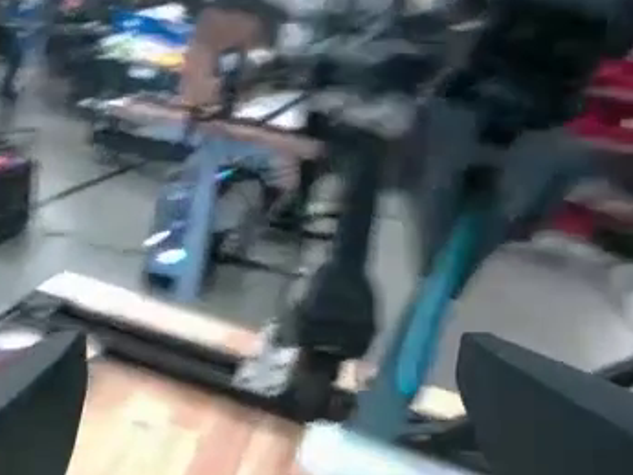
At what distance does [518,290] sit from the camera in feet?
13.200

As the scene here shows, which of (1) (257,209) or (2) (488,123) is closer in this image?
(2) (488,123)

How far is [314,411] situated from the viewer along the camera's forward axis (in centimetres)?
66.3

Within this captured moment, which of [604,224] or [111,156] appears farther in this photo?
[111,156]

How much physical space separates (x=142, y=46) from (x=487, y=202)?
16.693ft

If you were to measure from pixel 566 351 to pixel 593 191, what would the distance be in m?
3.243

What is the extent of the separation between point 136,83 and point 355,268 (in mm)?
4747

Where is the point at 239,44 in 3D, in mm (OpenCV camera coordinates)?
(-312, -762, 2360)

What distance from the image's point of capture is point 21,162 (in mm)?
2944

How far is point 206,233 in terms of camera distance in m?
2.441

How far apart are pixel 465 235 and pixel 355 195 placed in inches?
14.11

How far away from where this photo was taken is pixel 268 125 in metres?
2.335

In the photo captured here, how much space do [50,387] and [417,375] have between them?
15.0 cm

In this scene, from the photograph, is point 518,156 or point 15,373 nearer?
point 15,373

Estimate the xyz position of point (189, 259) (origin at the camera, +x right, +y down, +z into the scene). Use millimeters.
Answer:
(-548, 94, 2507)

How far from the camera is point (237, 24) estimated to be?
7.905ft

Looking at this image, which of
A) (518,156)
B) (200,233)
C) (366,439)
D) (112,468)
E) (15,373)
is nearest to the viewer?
(15,373)

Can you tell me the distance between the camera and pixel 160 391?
0.658 m

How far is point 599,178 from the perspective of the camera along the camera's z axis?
0.910 ft

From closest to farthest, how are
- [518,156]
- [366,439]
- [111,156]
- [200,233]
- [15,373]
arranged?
[15,373]
[366,439]
[518,156]
[200,233]
[111,156]

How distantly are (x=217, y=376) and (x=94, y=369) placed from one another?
0.145 meters

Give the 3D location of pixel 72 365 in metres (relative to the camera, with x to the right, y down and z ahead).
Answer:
(-0.041, 0.021, 0.094)

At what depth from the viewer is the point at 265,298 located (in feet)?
9.479
